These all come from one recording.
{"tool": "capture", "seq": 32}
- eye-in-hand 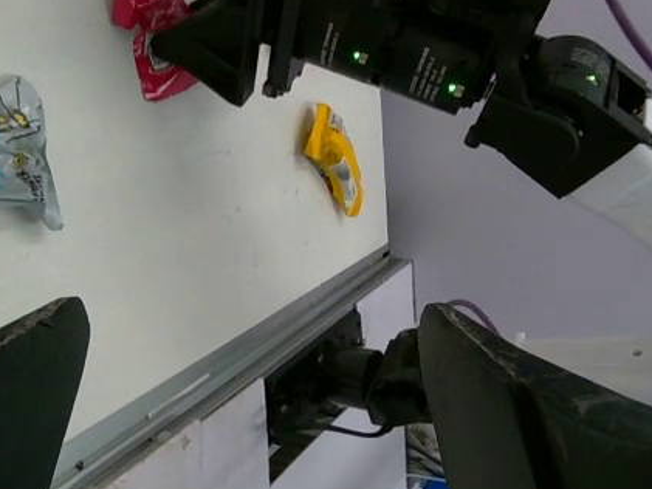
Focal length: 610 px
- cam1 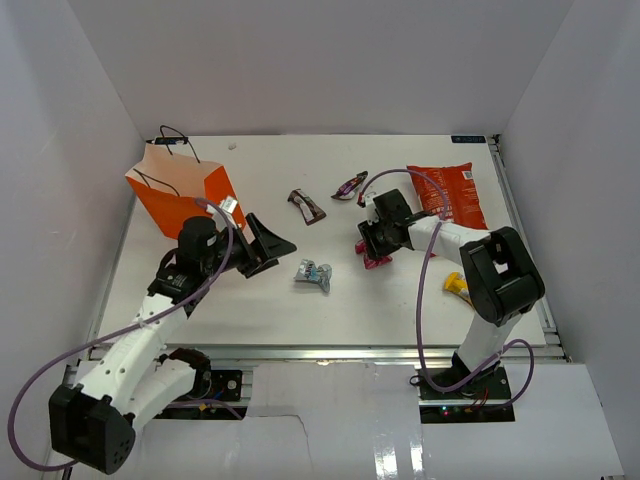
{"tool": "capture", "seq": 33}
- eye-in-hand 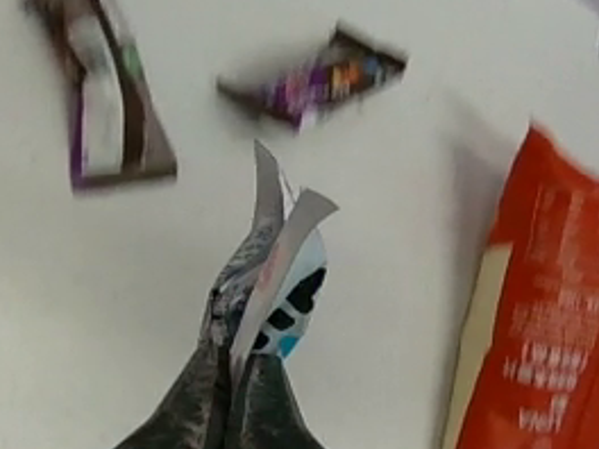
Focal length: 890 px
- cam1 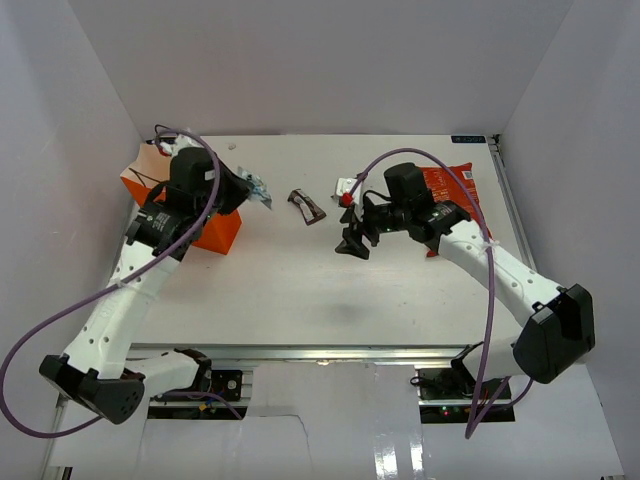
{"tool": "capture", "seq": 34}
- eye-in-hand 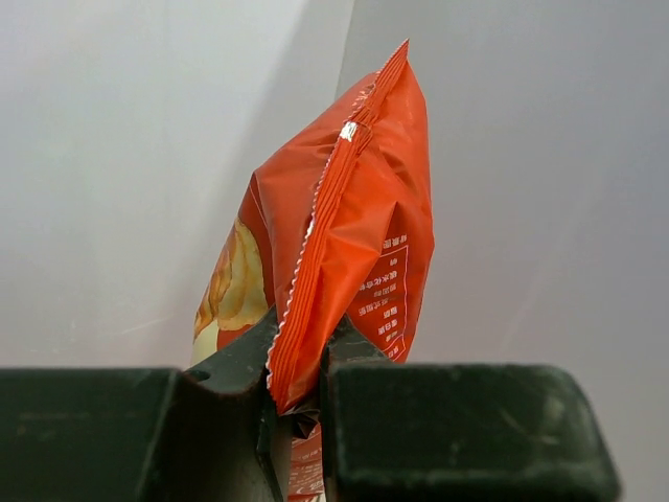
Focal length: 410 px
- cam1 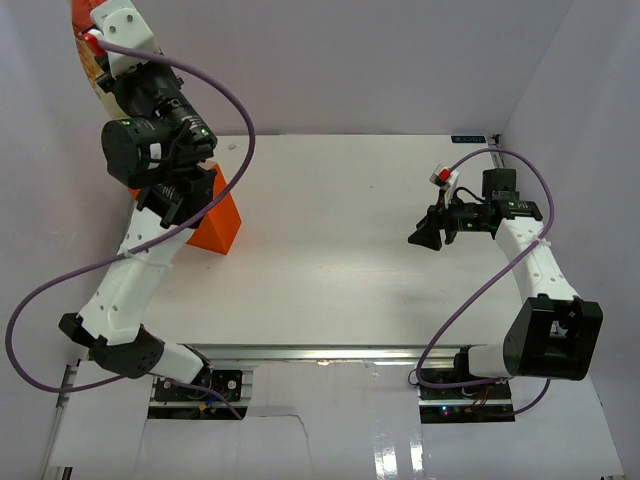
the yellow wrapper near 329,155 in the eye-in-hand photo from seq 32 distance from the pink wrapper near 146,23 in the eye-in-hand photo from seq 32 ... 25 centimeters
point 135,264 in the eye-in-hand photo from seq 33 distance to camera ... 51 centimeters
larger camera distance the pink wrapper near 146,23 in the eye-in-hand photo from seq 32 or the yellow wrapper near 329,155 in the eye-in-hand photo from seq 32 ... the yellow wrapper
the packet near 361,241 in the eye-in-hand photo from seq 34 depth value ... 11 centimeters
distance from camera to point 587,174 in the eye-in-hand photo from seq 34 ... 49 centimeters
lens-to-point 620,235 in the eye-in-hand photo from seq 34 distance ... 49 centimeters
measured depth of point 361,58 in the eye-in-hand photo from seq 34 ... 62 centimeters
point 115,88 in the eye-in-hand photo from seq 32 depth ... 38 centimeters
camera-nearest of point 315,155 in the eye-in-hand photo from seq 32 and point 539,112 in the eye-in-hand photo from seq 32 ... point 539,112 in the eye-in-hand photo from seq 32
